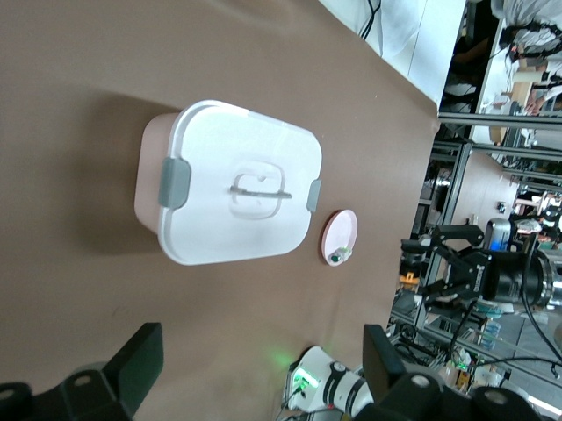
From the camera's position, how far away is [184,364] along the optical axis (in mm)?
732

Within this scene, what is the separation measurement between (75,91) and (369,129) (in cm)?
84.1

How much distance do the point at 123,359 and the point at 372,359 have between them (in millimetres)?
93

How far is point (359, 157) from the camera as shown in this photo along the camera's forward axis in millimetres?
1083

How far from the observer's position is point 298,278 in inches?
38.66

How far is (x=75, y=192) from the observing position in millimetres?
496

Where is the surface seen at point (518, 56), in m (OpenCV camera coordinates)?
(1.625, -1.093, 2.336)

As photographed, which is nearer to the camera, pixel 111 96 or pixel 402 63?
pixel 111 96

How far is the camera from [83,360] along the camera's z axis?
563 millimetres

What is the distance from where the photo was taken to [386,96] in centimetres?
112.3

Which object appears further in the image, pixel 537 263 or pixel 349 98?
pixel 349 98

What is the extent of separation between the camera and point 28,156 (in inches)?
17.50

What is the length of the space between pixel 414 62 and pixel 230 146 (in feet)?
3.338

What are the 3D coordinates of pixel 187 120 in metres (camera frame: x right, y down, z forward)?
(-0.125, -0.121, 0.439)

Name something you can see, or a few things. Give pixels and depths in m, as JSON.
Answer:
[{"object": "box", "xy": [237, 194], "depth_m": 0.530}]

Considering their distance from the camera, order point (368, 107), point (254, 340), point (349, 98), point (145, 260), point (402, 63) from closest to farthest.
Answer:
point (145, 260) → point (254, 340) → point (349, 98) → point (368, 107) → point (402, 63)

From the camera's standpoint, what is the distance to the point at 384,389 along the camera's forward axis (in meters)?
0.119

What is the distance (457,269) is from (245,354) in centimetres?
60.8
